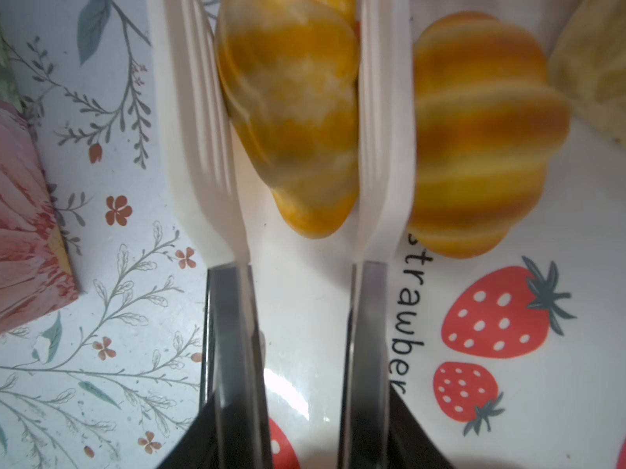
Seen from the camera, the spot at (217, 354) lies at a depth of 6.1 cm.
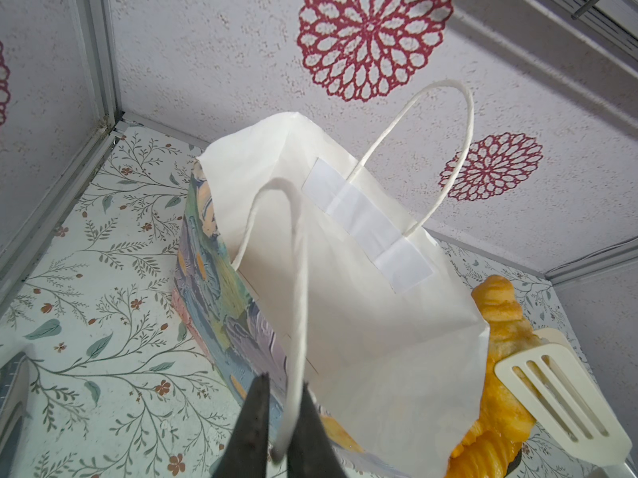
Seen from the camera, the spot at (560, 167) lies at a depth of 59.3 cm.
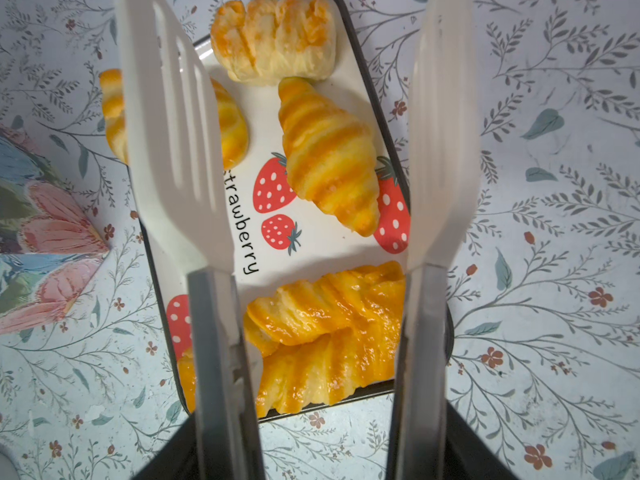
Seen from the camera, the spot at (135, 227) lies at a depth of 31.5 cm.
